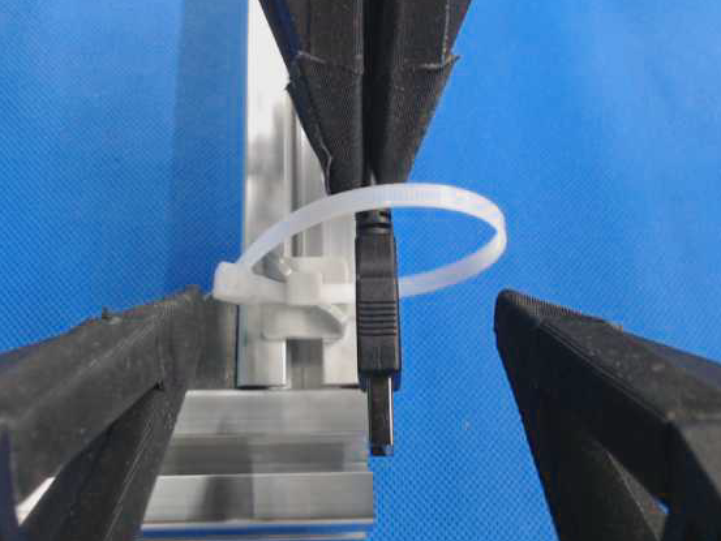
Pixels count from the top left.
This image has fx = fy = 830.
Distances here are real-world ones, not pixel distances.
<question>Distance of the spot at (11, 125) relative to the spot at (0, 82)? Reply in plain English.</question>
<answer>Straight-line distance, the spot at (0, 82) to the spot at (11, 125): 0.017 m.</answer>
<question>What's the z-distance of the spot at (11, 125) from the camera? Reply in plain English.</question>
<answer>From the lens, the spot at (11, 125) is about 0.240 m away.</answer>
<question>Estimate depth: the spot at (540, 267). Reply in plain English.</question>
<answer>The range from the camera to the spot at (540, 267) is 0.236 m.</answer>
<question>dist the spot at (662, 490) to the spot at (548, 177)? Reply in plain English.</question>
<answer>The real-world distance between the spot at (662, 490) and the spot at (548, 177) is approximately 0.172 m.</answer>
